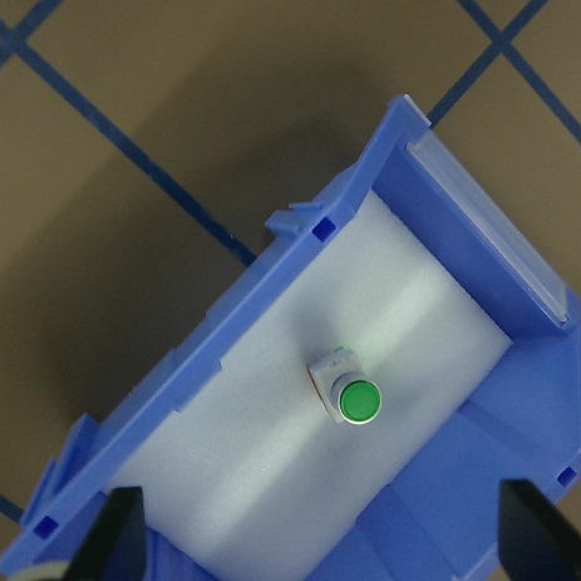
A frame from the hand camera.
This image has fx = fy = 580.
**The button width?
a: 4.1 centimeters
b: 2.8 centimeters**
b

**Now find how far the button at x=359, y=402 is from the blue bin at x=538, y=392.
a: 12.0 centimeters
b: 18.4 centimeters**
a

